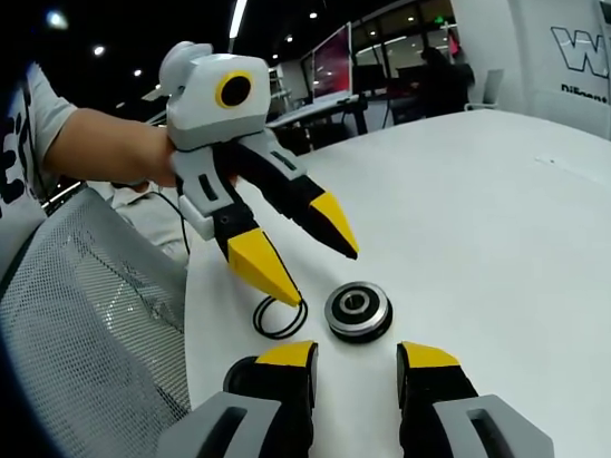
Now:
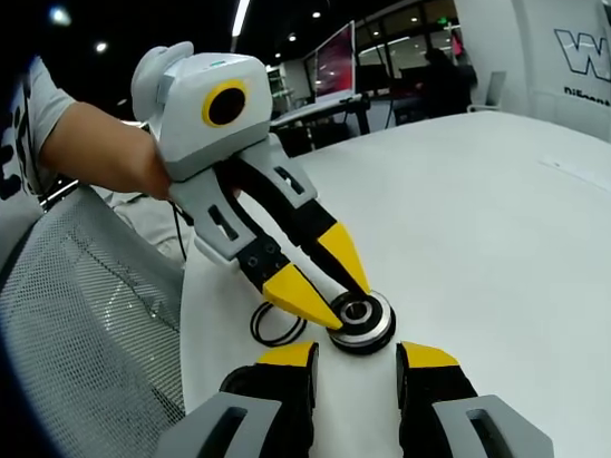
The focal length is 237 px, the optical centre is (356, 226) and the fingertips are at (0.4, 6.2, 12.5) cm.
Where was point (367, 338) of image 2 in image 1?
[364, 326]
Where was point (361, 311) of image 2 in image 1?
[359, 302]
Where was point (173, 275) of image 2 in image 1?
[177, 277]
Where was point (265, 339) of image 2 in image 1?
[267, 331]
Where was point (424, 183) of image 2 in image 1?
[421, 181]
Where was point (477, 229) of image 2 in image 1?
[473, 224]
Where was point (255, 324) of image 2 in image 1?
[258, 318]
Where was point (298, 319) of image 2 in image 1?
[298, 312]
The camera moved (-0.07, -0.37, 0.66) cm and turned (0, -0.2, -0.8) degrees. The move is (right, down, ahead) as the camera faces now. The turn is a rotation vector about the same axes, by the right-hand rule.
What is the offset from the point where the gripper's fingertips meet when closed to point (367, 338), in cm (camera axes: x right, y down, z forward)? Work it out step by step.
In image 1: (364, 326)
Lens distortion: too large to triangulate
Depth by eye ~ 12.4 cm
Right of the camera ~ 0.6 cm
Down from the camera ~ 6.4 cm
Offset = (right, down, depth) - fingertips = (0.6, 6.4, 12.4) - (0.4, 6.2, 12.5) = (0.2, 0.2, -0.1) cm
Between the fingers? yes
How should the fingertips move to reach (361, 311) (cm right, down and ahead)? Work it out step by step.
In image 1: (359, 302)
Lens distortion: small
With the camera's turn undone = (359, 302) rotated by (0, 0.2, 0.8) degrees = (359, 302)
Disparity in y = 302 - 311 = -9 px, too small to triangulate
Depth by eye ~ 13.7 cm
Right of the camera ~ 0.3 cm
Down from the camera ~ 5.2 cm
Offset = (right, down, depth) - fingertips = (0.3, 5.2, 13.7) - (0.4, 6.2, 12.5) = (-0.1, -1.0, 1.2) cm
Between the fingers? maybe
